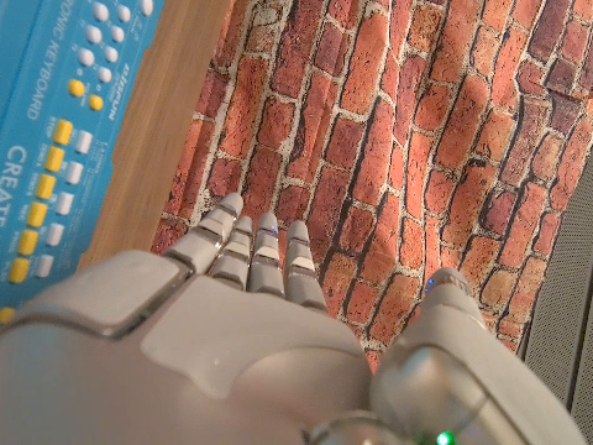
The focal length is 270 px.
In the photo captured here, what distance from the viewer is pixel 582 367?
1.072 m

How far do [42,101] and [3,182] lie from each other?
1.38 inches

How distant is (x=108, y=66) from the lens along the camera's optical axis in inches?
5.83

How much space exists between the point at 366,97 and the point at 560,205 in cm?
51.7

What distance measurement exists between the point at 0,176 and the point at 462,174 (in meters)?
0.716

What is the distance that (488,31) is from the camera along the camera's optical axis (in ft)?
1.995

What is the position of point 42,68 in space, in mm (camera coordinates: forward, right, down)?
(115, -105, -59)

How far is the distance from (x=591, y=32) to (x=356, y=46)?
0.584 meters

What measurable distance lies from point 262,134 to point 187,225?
0.221 m

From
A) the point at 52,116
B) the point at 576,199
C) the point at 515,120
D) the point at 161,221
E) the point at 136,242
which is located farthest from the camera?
the point at 576,199

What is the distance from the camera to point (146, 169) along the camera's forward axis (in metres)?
0.366

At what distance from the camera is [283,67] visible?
0.535m

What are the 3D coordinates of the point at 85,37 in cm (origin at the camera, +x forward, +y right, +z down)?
(13.1, -9.9, -8.0)

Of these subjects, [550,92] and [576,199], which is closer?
[550,92]

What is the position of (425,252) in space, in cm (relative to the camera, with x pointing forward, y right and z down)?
(59.8, 28.0, 6.2)

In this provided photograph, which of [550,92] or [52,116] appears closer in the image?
[52,116]

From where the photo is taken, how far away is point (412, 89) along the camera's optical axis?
622mm

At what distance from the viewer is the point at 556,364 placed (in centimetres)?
114.5

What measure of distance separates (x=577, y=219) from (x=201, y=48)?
1626 mm

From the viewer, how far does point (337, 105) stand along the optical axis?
1.773ft

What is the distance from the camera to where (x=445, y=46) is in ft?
1.985

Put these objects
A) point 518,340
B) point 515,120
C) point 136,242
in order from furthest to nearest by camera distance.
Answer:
point 518,340
point 515,120
point 136,242
